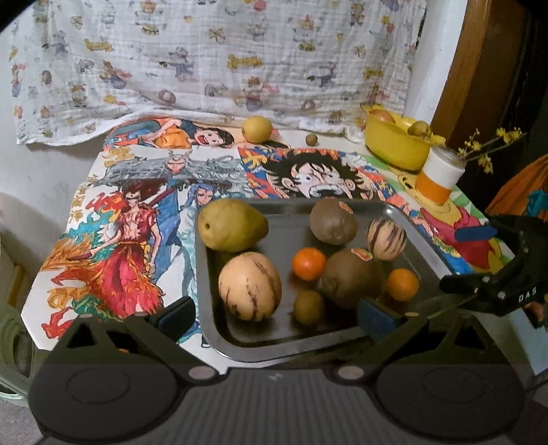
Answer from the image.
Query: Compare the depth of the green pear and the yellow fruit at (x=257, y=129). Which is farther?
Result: the yellow fruit
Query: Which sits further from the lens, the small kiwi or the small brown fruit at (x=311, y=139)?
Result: the small brown fruit
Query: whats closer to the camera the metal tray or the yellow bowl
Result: the metal tray
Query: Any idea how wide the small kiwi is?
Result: ~26 millimeters
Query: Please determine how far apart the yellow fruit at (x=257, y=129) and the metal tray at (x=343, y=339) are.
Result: ~402 millimeters
